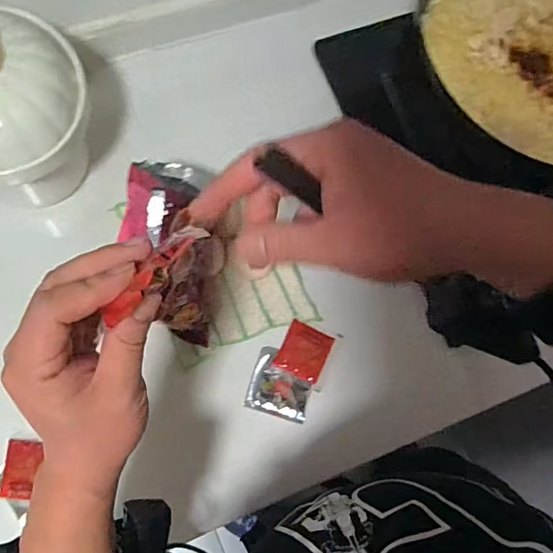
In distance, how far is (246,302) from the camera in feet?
1.948

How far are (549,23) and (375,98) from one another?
7.89 inches

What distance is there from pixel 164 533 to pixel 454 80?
21.33 inches

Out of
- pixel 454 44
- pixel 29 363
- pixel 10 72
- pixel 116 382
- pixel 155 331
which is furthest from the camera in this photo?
pixel 454 44

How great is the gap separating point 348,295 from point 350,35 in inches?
13.14

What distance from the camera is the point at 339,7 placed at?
2.308 ft

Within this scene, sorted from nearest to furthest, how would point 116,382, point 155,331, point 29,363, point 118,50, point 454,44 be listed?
point 29,363, point 116,382, point 155,331, point 454,44, point 118,50

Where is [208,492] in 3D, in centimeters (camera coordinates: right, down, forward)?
(-7.7, 24.5, 50.8)

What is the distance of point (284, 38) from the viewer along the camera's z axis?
0.719 meters

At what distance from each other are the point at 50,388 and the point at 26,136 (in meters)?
0.340

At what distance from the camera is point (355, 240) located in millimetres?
253

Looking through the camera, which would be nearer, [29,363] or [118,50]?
[29,363]

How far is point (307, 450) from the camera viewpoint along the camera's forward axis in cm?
54.5

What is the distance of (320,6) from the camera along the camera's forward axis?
706mm

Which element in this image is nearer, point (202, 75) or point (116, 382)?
point (116, 382)

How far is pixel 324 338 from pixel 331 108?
0.322m

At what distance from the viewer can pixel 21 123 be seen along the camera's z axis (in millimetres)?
491

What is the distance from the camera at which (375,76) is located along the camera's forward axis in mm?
699

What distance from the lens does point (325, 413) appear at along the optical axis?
0.564 metres

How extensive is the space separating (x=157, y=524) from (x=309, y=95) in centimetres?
59.2

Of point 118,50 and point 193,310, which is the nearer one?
point 193,310

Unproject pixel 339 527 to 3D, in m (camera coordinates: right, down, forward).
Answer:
(0.044, 0.176, 0.311)

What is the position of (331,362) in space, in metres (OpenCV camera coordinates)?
(0.066, 0.110, 0.585)
